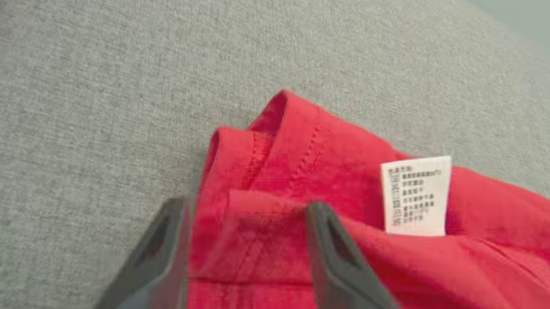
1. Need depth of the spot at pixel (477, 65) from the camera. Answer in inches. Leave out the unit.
11.8
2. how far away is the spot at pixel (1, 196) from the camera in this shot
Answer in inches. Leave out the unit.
4.1
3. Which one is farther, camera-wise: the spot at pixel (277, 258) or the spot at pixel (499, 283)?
spot at pixel (499, 283)
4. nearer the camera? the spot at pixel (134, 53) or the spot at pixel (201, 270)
spot at pixel (201, 270)
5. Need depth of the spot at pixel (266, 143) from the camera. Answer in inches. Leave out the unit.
5.1
